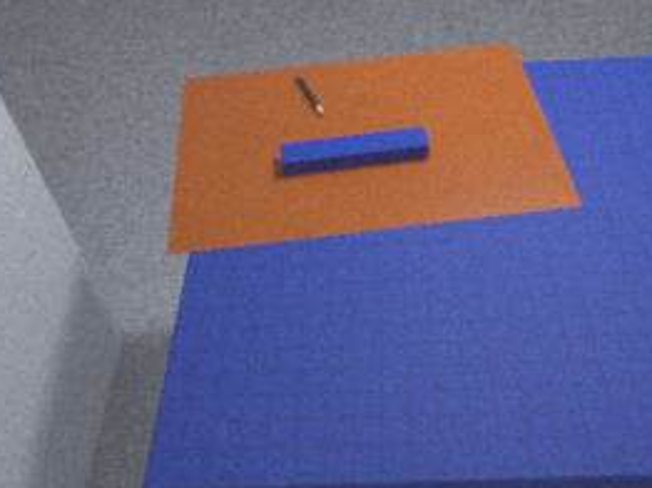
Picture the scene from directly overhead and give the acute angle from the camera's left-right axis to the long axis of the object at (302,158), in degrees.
Roughly 5°.
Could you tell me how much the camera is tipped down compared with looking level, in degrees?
Roughly 49°.
